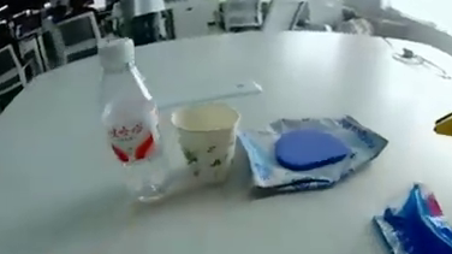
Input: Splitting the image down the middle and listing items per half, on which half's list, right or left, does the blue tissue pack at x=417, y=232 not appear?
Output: left
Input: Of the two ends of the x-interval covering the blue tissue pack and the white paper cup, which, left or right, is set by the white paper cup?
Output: left
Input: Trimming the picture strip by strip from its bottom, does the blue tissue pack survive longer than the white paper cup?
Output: no
